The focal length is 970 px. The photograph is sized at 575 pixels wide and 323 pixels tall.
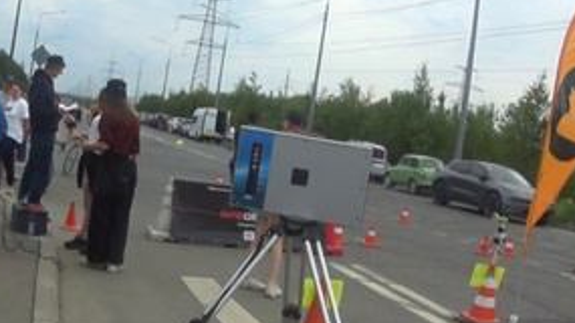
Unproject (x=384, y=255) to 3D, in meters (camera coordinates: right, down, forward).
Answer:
(1.42, 1.38, 14.26)

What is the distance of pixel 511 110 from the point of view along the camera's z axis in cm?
4599

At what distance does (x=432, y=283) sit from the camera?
11.9 meters

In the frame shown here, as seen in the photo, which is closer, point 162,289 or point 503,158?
point 162,289

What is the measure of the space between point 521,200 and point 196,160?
1359 centimetres

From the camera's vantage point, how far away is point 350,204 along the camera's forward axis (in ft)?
13.9

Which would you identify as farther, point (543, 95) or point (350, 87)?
point (350, 87)

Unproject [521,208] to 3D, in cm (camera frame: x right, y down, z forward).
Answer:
(681, 139, 2834)

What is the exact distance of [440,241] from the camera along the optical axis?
18.3 meters

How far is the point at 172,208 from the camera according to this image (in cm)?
1240

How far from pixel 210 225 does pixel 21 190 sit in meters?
2.45

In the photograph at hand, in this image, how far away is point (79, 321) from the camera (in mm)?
7257

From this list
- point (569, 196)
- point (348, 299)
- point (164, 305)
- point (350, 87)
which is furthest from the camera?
point (350, 87)

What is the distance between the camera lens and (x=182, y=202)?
1245cm

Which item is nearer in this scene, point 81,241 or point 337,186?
point 337,186

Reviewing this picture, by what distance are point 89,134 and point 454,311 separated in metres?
5.80

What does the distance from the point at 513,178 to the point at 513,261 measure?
13994 millimetres

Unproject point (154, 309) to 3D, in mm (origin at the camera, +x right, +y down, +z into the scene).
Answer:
(-1113, 1240, 8059)

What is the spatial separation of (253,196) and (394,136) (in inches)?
2017

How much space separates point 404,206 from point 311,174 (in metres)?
24.6

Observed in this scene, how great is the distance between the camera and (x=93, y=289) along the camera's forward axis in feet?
27.9

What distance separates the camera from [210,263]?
1096cm

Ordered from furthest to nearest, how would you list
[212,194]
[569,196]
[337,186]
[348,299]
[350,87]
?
1. [350,87]
2. [569,196]
3. [212,194]
4. [348,299]
5. [337,186]
